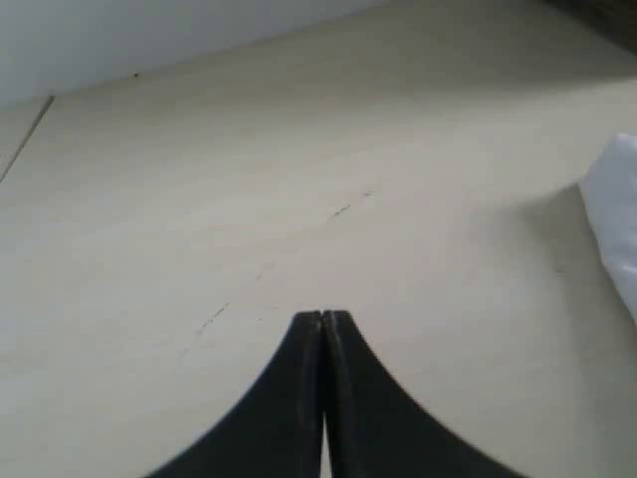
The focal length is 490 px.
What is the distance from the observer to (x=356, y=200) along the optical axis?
376 mm

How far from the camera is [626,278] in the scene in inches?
10.74

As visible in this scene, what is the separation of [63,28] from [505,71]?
51.0cm

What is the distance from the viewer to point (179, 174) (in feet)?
1.503

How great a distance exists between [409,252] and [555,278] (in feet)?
0.286

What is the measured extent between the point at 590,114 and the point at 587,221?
0.117 meters

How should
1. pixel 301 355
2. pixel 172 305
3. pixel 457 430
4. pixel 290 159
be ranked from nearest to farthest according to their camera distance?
1. pixel 301 355
2. pixel 457 430
3. pixel 172 305
4. pixel 290 159

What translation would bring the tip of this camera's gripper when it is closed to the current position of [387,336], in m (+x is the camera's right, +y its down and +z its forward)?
(0.040, 0.037, 0.165)

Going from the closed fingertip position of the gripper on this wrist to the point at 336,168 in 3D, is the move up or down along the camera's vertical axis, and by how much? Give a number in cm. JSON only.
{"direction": "up", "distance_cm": 7.2}

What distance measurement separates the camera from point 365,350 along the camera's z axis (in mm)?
95

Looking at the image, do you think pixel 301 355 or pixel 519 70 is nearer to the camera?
pixel 301 355

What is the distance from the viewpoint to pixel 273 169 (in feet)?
1.410

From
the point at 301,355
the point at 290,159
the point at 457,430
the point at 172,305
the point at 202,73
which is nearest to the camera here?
the point at 301,355

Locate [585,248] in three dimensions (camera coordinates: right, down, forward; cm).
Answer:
(16.2, 1.9, 29.7)

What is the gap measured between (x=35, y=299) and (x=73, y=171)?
17.1 centimetres

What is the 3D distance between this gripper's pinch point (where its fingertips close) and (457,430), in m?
0.154

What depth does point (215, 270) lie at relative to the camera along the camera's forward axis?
0.357 metres

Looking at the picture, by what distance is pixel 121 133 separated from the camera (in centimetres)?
54.1

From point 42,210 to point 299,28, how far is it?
0.372 metres

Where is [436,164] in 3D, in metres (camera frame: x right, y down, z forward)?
(0.094, -0.041, 0.385)

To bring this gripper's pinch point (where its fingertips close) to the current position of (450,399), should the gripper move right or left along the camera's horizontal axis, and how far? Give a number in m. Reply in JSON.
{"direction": "right", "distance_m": 0.066}

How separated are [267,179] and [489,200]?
0.182 m

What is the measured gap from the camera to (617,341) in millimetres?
252

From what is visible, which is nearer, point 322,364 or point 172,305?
point 322,364

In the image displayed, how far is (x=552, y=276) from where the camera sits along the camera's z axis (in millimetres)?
288

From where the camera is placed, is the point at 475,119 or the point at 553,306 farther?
the point at 475,119

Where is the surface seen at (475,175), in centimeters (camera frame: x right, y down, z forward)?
(11.8, -3.1, 36.5)
